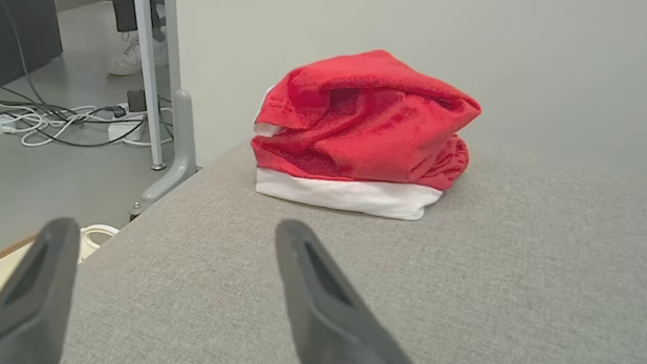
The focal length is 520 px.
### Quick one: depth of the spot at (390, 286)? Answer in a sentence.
From the look of it, the spot at (390, 286) is 321 millimetres from the camera.

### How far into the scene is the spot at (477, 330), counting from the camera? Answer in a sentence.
The camera sees the spot at (477, 330) at a depth of 293 millimetres.

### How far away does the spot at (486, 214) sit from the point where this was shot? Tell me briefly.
The depth of the spot at (486, 214) is 397 millimetres.

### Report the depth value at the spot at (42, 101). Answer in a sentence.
Relative to the camera, the spot at (42, 101) sits at a depth of 1596 millimetres.

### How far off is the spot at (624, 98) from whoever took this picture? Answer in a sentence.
The spot at (624, 98) lies at roughly 762 millimetres from the camera.

